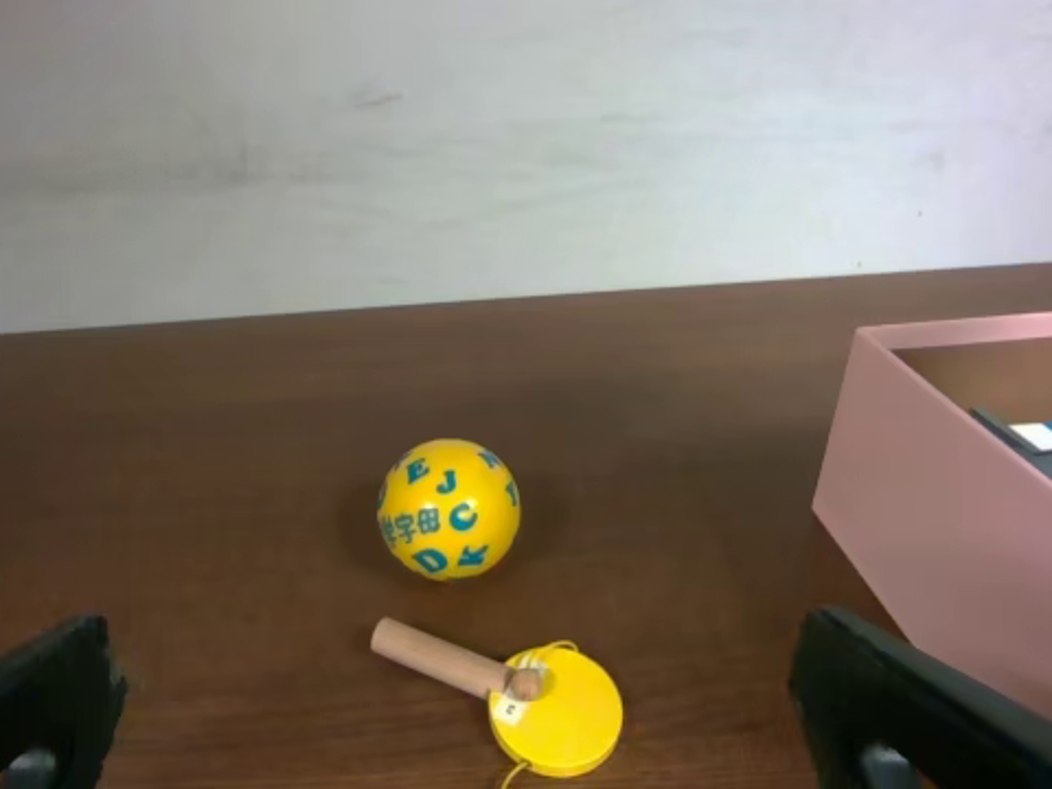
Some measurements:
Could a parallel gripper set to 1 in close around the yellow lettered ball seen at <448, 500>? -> no
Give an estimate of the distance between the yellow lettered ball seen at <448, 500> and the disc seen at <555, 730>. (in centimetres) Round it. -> Somewhere around 10 cm.
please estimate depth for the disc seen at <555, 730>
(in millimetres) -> 256 mm or so.
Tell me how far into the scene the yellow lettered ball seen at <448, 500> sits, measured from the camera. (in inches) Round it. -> It's about 12 in away.
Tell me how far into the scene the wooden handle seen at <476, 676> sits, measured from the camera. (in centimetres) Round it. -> Somewhere near 27 cm.
